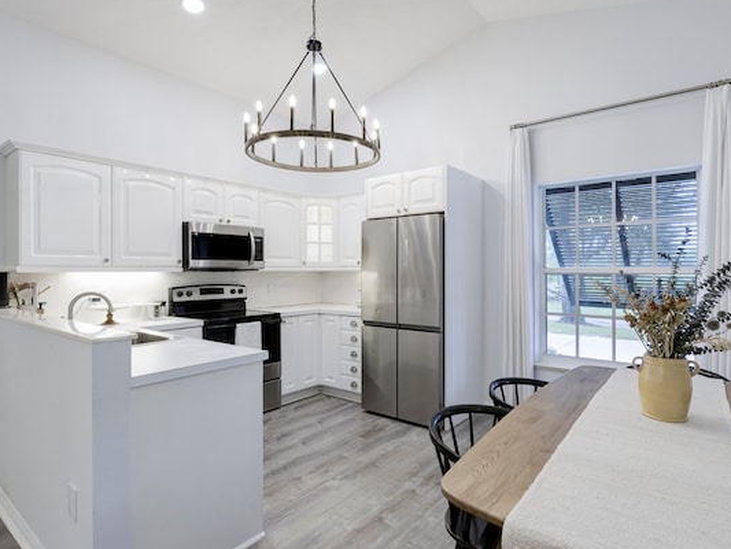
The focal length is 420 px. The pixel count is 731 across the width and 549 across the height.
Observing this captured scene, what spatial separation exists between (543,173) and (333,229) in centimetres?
228

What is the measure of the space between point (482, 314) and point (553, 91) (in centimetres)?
203

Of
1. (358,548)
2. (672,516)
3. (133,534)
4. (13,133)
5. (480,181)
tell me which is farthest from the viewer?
(480,181)

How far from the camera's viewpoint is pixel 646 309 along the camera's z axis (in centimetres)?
141

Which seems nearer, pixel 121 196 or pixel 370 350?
pixel 121 196

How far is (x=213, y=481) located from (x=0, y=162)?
2.78 meters

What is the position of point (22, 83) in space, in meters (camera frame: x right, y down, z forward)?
(-2.44, -1.36, 3.14)

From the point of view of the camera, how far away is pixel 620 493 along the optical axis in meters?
0.98

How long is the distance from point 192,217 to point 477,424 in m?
3.05

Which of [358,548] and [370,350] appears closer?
[358,548]

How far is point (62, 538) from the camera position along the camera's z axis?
1800mm

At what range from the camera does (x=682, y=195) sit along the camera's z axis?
117 inches

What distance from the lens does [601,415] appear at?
150 centimetres

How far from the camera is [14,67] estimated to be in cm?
310

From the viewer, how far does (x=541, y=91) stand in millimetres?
3523

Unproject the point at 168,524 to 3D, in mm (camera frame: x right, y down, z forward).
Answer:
(-799, 1018, 1757)

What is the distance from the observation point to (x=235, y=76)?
4.04 meters

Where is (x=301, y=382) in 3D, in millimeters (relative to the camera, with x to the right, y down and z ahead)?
(-639, 1081, 4261)

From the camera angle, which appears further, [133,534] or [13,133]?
[13,133]

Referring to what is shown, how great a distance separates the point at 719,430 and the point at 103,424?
212cm

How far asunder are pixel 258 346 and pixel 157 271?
1.08 metres

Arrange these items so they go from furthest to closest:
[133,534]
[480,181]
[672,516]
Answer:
[480,181], [133,534], [672,516]

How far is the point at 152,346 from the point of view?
88.6 inches
